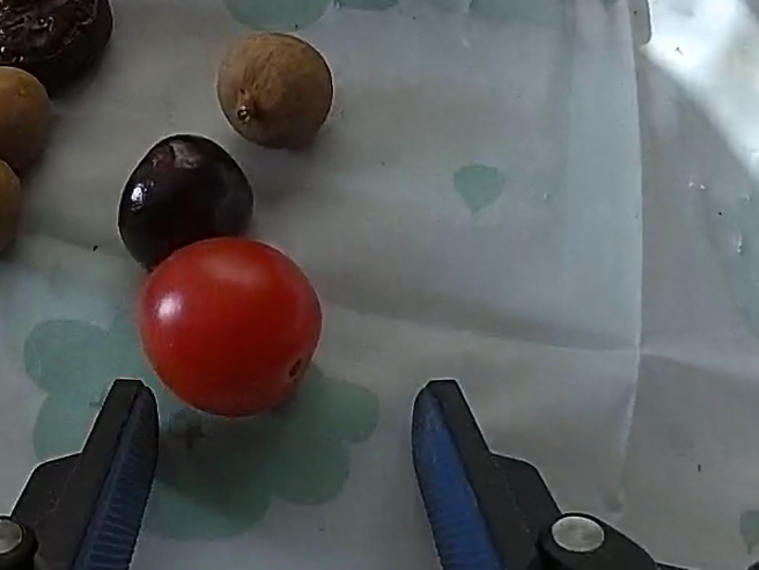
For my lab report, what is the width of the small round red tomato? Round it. 3 cm
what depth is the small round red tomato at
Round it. 11 cm
